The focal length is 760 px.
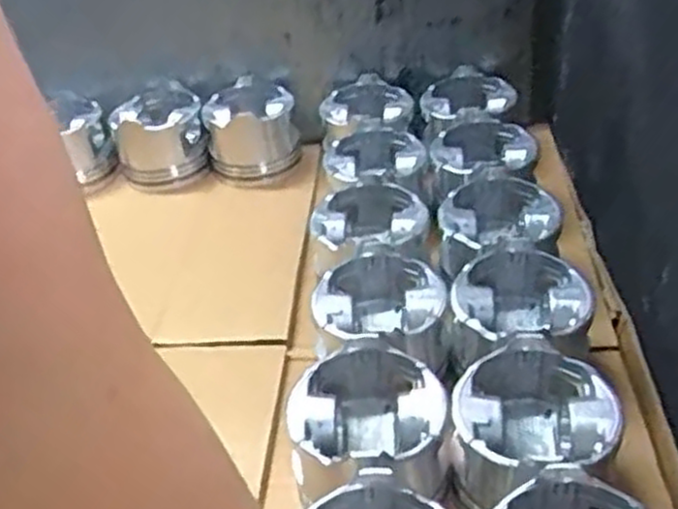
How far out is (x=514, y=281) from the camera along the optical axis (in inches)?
24.19

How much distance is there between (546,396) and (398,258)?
0.157 meters

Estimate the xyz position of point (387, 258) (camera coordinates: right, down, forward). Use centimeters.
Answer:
(3.9, 0.3, 60.9)

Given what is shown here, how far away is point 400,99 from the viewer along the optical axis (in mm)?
866

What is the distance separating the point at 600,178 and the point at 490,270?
0.264m

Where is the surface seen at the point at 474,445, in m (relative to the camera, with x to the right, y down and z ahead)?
(0.080, 0.113, 0.451)

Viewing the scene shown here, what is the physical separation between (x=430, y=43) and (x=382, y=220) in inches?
11.15

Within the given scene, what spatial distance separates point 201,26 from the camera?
2.886ft

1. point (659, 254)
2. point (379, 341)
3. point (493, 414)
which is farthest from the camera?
point (659, 254)

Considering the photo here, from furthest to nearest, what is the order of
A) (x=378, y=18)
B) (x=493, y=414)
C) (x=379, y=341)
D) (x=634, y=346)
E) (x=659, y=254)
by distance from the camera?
(x=378, y=18) > (x=659, y=254) > (x=634, y=346) > (x=379, y=341) > (x=493, y=414)

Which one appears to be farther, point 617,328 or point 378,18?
point 378,18

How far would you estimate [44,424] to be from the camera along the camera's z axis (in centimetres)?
14.1

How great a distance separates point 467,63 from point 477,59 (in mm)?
13

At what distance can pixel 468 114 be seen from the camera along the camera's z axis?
792mm

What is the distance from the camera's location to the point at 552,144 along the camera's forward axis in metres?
0.851

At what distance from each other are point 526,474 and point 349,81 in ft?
1.885

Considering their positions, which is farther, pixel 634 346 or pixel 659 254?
pixel 659 254

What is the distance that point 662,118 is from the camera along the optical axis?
2.299 ft

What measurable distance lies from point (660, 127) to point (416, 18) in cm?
31.1

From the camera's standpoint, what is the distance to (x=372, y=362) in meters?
0.529

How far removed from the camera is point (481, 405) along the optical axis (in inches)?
18.68

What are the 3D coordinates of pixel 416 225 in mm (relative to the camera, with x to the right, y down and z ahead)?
(67, -24, 653)
